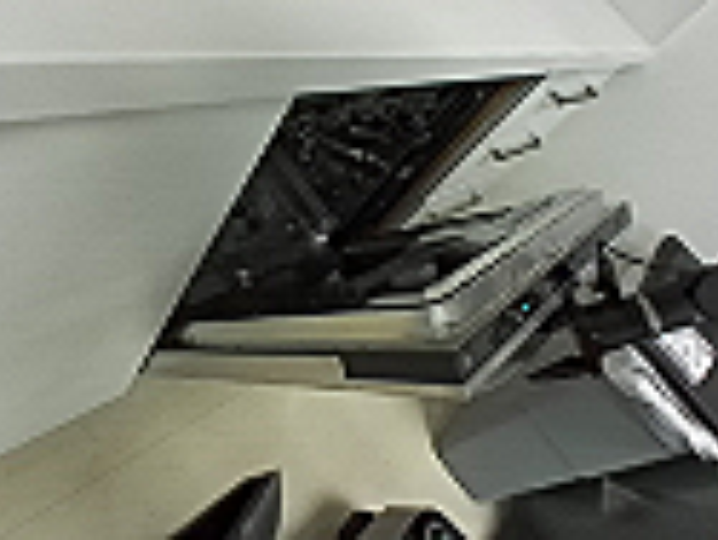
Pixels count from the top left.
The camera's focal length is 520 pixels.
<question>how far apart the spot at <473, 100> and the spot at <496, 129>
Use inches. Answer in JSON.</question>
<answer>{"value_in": 4.5}</answer>
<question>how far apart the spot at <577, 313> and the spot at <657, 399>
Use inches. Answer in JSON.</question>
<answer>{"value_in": 14.2}</answer>
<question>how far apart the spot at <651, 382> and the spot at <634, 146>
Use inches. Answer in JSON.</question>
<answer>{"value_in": 28.2}</answer>
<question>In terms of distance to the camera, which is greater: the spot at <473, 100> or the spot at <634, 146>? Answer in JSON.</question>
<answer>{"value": "spot at <634, 146>"}</answer>
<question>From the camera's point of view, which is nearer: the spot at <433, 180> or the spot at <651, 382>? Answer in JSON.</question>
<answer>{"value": "spot at <651, 382>"}</answer>
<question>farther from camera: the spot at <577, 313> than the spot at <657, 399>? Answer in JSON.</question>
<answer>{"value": false}</answer>
